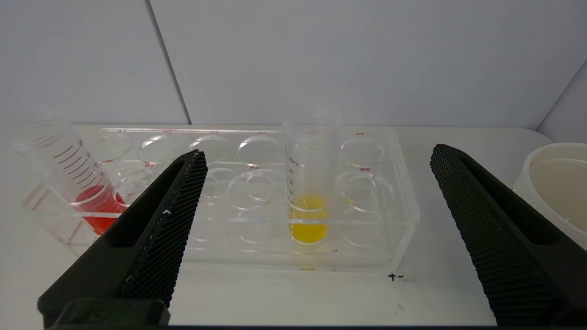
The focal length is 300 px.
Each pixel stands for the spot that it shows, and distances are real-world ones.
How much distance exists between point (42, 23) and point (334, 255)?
33.0 centimetres

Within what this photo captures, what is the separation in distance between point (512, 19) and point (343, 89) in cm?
15.4

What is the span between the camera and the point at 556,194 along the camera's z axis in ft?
0.60

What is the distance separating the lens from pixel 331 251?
0.23m

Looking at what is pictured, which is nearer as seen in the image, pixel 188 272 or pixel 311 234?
pixel 311 234

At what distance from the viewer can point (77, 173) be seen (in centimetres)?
17.5

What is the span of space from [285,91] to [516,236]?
26.4cm

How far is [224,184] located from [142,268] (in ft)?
0.62

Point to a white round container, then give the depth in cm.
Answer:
(557, 183), 18.3 cm

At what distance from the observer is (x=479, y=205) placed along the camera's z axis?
0.09 m

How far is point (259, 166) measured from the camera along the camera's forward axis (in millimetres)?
276

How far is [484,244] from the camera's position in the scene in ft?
0.29

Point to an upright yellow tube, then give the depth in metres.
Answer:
[309,183], 0.172 metres

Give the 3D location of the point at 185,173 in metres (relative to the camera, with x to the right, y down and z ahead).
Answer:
(-0.039, 0.002, 0.106)

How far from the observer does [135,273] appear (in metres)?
0.07

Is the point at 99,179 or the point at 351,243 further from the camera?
the point at 351,243

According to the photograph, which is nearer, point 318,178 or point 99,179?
point 318,178

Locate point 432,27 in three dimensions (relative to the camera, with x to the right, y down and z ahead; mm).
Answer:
(120, -124, 260)

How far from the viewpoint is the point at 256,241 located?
0.23 metres
